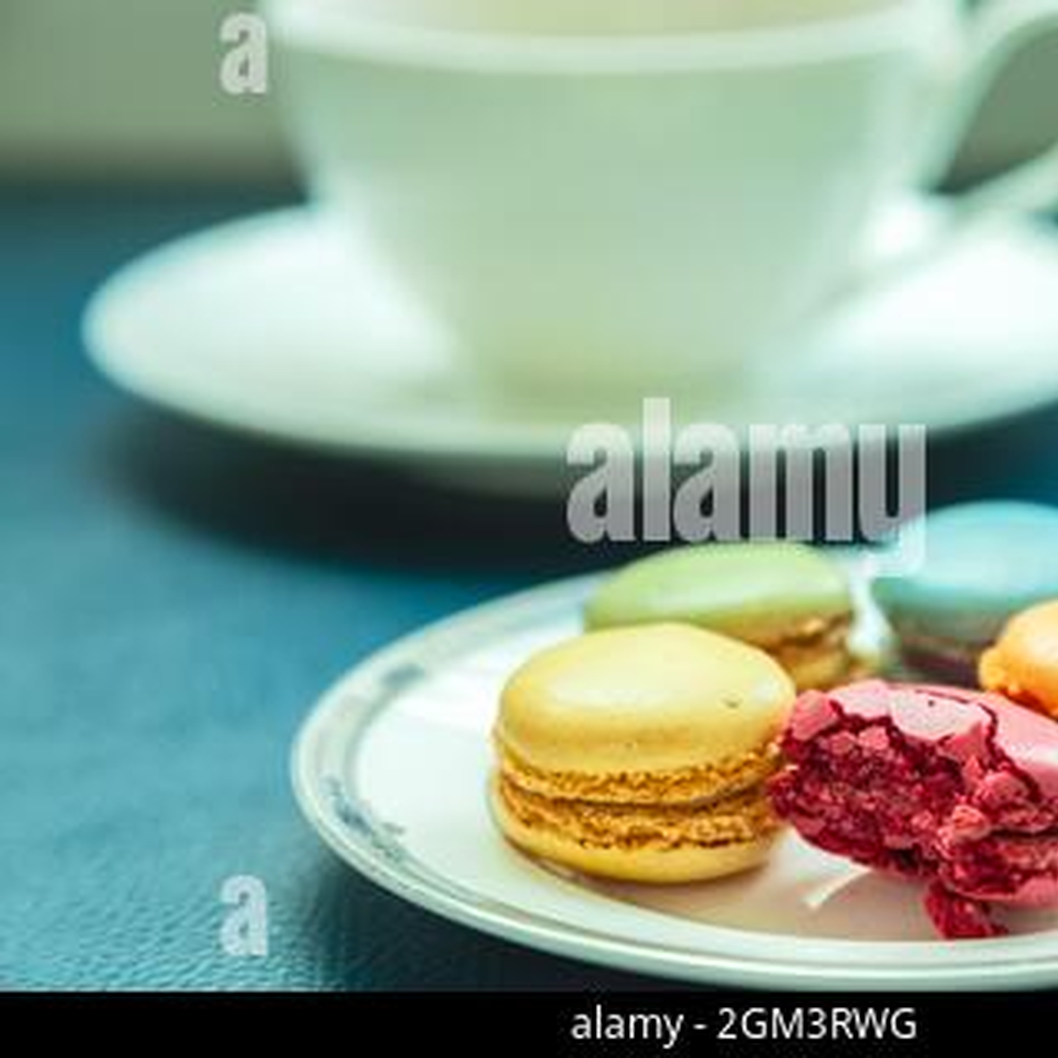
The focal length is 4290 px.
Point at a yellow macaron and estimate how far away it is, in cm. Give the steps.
Pixel: (641, 754)
Edge pixels: (495, 774), (774, 737)
Size in the image = √((774 - 495)² + (774 - 737)²) = 281 px
Real size ≈ 3.9 cm
Depth = focal length · real size / size in the image = 4290 · 3.9 / 281 = 59.5 cm
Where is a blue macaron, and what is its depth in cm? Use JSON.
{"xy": [993, 578], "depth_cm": 65.9}
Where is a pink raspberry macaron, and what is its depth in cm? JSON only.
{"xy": [943, 797], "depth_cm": 58.9}
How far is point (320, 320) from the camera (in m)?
0.86
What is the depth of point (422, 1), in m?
0.84
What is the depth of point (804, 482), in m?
0.76
